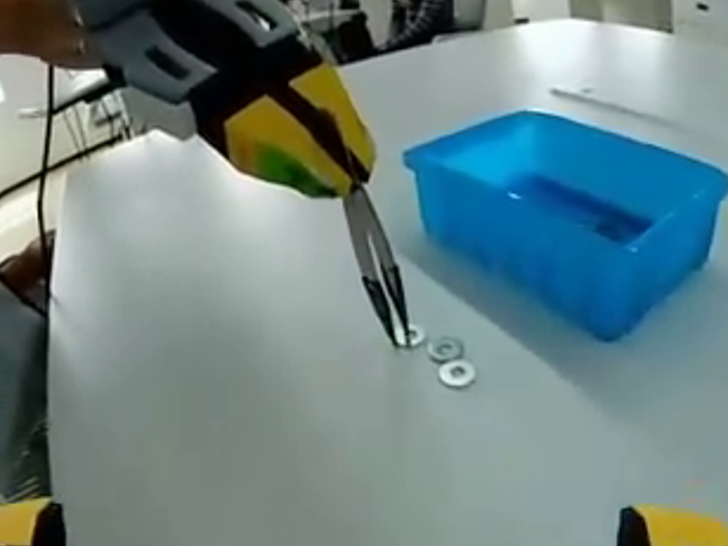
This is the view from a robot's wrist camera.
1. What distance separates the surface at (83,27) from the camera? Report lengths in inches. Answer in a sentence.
Seen from the camera, the surface at (83,27) lies at a depth of 7 in.
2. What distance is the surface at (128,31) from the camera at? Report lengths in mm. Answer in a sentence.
From where the picture was taken, the surface at (128,31) is about 173 mm away.
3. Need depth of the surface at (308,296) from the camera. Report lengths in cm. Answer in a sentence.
The surface at (308,296) has a depth from the camera of 28 cm.
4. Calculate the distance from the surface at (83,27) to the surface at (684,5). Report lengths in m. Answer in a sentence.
Measured point to point, the surface at (83,27) and the surface at (684,5) are 2.81 m apart.
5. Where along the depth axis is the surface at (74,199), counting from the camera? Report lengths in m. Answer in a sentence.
The surface at (74,199) sits 0.55 m from the camera.
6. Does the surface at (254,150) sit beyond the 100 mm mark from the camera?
Yes.
